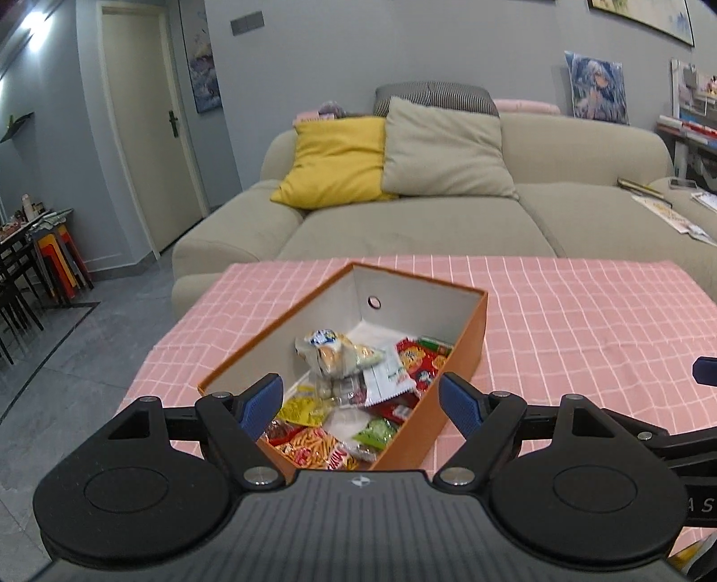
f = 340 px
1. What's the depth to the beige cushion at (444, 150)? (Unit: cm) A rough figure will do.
98 cm
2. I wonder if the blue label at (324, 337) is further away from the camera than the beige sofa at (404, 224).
no
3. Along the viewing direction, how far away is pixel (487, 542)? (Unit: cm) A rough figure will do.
4 cm
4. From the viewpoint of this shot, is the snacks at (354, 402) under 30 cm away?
no
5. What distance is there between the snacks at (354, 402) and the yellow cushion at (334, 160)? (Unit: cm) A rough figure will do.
91 cm
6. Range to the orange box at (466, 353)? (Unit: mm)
359 mm
